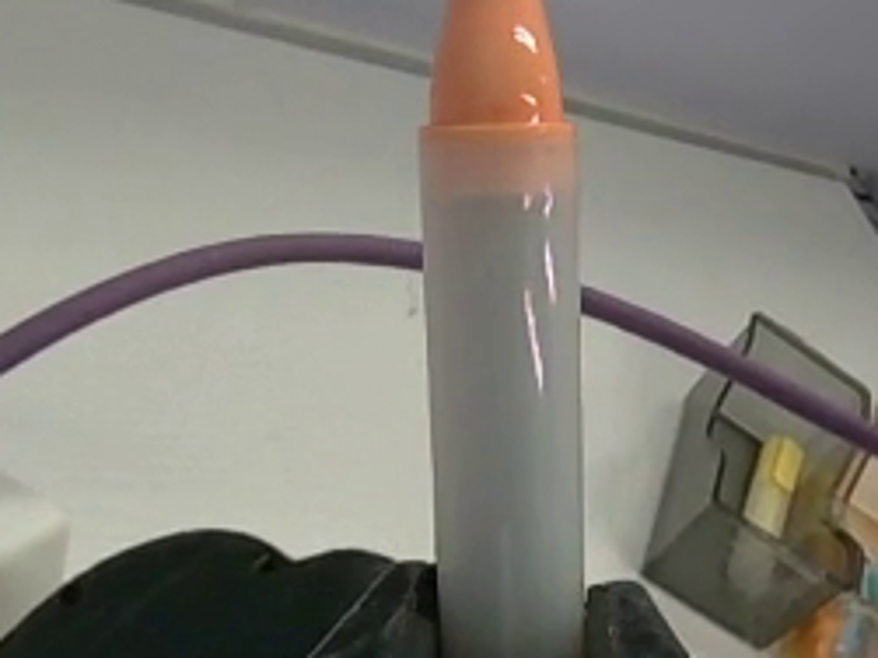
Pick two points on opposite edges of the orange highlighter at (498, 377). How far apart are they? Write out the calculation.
Real size ≈ 1.3 cm
Endpoints: (429, 379), (579, 376)
Apparent size = √((579 - 429)² + (379 - 376)²) = 150 px
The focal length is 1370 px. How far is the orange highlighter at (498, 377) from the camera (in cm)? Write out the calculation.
Depth = focal length × real size / apparent size = 1370 × 1.3 / 150 = 11.9 cm
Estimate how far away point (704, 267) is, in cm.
84.4
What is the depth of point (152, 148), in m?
0.633
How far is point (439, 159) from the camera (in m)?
0.116
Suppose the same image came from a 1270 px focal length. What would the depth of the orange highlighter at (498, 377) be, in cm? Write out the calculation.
Depth = focal length × real size / apparent size = 1270 × 1.3 / 150 = 11.0 cm
